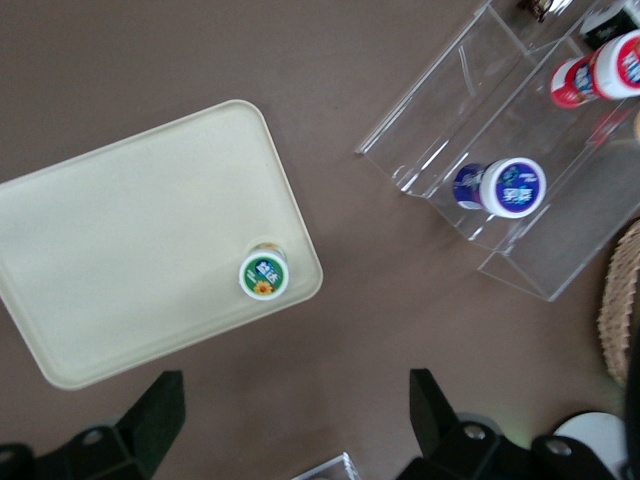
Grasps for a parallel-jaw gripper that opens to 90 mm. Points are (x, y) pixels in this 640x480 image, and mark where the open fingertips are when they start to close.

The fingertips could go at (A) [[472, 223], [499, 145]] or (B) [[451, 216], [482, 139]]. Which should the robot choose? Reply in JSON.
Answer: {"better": "A", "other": "slips"}

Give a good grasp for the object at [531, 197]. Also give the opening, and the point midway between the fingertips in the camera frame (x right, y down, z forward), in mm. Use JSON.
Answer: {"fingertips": [[495, 226], [502, 149]], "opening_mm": 74, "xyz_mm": [170, -51, 374]}

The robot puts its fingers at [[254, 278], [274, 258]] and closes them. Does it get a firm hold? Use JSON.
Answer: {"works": false, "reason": "too_narrow"}

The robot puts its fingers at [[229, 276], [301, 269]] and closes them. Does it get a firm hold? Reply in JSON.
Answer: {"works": true}

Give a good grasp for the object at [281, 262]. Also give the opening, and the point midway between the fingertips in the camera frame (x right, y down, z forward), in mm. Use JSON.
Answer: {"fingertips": [[233, 262], [296, 276]], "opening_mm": 74, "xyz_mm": [-69, 34, 449]}

